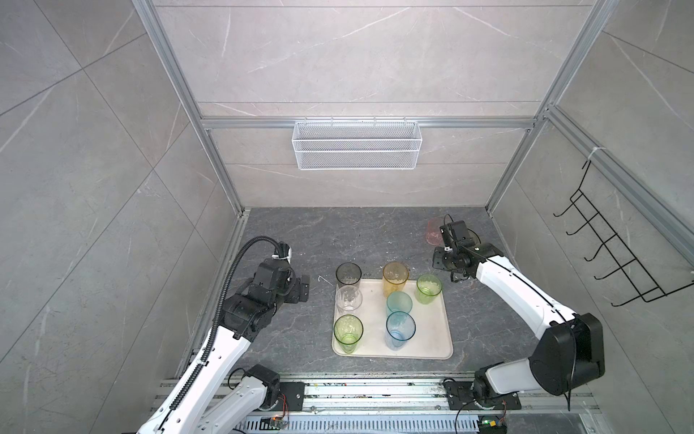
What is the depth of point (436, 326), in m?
0.882
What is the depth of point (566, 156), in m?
0.843
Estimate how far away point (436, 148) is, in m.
1.039
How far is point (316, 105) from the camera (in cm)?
90.1
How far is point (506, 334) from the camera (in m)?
0.867
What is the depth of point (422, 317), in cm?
90.5
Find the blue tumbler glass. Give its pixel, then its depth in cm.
(399, 330), 85.7 cm
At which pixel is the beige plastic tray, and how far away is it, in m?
(392, 327), 0.744 m
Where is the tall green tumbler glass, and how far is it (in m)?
(348, 333), 0.846 m
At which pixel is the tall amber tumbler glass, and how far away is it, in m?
(395, 273), 0.856 m
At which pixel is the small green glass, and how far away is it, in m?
(428, 285), 0.953 m
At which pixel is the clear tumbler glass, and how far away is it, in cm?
(348, 298), 86.9 cm
